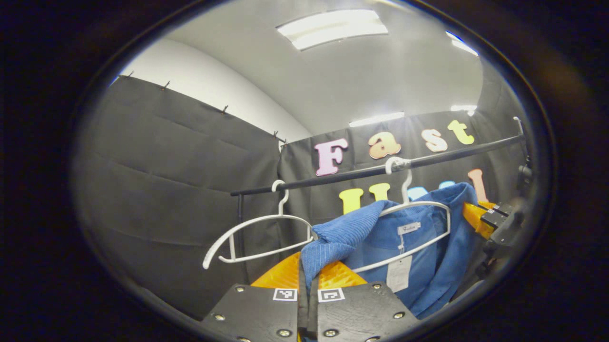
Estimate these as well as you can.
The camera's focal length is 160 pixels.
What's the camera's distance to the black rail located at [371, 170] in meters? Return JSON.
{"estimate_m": 0.26}

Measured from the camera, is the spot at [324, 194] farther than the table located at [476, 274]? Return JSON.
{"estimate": null}

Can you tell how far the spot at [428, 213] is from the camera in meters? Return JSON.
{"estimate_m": 0.21}

